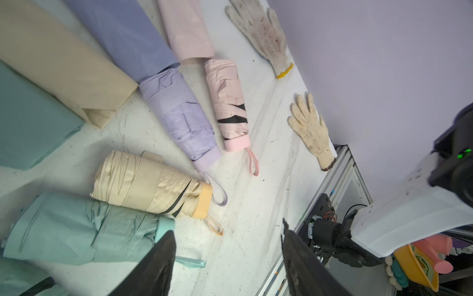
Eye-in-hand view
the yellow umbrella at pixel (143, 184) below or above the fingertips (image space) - above
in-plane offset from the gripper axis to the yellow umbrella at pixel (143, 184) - left by 113mm; down by 48mm
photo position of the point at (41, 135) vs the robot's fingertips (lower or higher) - higher
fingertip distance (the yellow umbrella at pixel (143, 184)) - 162mm
